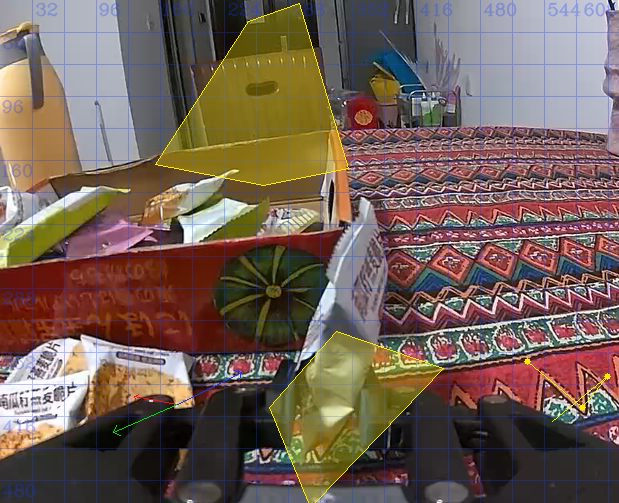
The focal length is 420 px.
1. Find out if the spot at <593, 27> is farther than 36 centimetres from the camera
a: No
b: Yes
b
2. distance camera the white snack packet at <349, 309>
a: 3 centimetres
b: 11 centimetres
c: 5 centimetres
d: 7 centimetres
b
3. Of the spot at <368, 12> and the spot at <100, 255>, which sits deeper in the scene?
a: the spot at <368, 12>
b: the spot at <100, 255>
a
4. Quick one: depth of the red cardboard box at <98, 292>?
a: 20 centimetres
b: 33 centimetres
a
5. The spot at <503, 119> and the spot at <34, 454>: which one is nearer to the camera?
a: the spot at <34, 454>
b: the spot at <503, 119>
a
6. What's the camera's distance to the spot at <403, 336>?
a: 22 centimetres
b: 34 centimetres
a
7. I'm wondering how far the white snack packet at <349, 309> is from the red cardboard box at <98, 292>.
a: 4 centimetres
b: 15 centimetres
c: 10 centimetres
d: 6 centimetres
b
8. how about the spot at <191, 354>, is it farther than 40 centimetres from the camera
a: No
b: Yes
a
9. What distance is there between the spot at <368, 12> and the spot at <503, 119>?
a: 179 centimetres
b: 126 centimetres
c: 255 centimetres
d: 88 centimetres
a
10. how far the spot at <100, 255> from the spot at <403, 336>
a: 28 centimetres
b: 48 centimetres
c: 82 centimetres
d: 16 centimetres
d
